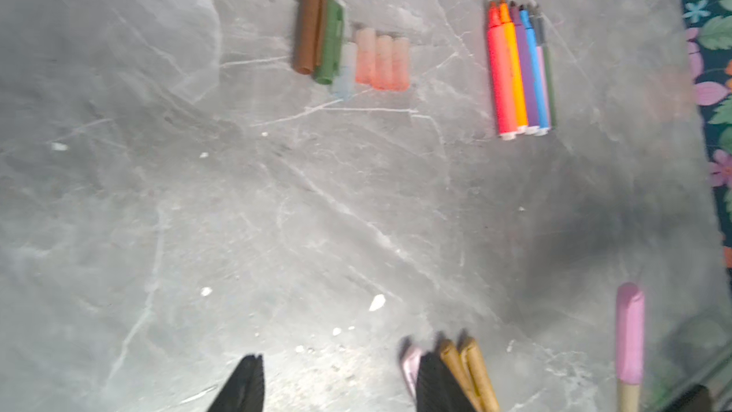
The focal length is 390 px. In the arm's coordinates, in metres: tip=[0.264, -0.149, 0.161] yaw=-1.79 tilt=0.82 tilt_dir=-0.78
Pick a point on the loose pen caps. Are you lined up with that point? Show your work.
Loose pen caps: pixel (367, 62)
Spot straight below the gripper: (209, 300)
Error right in the picture ≈ 0.098 m
Error up in the picture ≈ 0.149 m
Picture right, in the arm's axes = (cos(yaw), sin(yaw)) = (cos(-1.79), sin(-1.79)) = (-0.217, -0.976)
Picture up, in the arm's axes = (-sin(yaw), cos(yaw)) = (0.976, -0.217)
Move = error right × picture right + error up × picture up = 0.098 × (-0.217, -0.976) + 0.149 × (0.976, -0.217) = (0.124, -0.128) m
New position = tip + move = (0.264, -0.149) + (0.124, -0.128) = (0.388, -0.277) m
Length of the move = √(0.124² + (-0.128)²) = 0.178 m
Lined up (within 0.02 m)? 0.178 ≥ 0.02, so no
